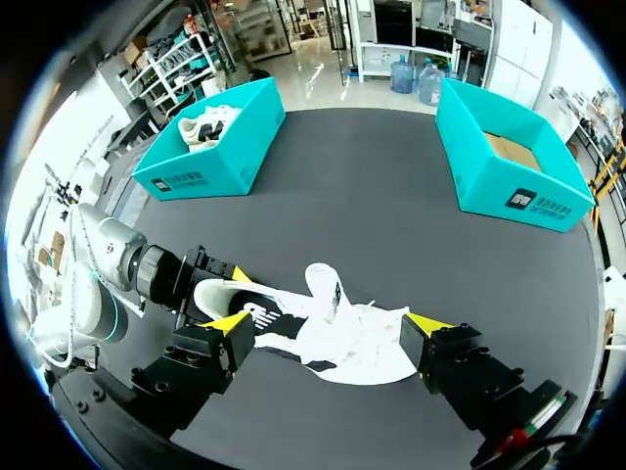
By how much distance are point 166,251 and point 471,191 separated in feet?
1.460

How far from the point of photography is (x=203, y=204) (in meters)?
0.416

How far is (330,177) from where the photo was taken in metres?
0.386

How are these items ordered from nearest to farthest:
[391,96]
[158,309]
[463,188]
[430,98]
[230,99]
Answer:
[463,188], [158,309], [230,99], [430,98], [391,96]

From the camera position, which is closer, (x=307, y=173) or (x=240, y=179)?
(x=240, y=179)

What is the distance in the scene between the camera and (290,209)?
36.9 cm

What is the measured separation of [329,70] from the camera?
2352 mm

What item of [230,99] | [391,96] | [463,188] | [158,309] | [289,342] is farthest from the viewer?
[391,96]

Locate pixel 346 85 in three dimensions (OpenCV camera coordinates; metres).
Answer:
(0.224, -1.934, 2.024)

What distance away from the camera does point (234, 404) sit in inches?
9.19

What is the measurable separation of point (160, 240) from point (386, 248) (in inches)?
20.93

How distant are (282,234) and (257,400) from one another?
287mm

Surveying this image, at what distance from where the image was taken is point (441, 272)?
0.282m

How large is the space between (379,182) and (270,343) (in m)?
0.318

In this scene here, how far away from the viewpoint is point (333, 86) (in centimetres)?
205.3

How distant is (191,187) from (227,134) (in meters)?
0.183

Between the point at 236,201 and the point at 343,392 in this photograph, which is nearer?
the point at 343,392

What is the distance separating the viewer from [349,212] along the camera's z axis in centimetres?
34.7

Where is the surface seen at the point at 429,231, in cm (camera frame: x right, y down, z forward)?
(16.8, -1.5, 31.2)

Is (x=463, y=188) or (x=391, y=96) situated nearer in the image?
(x=463, y=188)

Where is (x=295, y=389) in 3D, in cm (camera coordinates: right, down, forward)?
(-4.8, 21.7, 24.2)

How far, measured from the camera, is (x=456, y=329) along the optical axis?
70mm

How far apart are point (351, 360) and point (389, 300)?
0.362ft
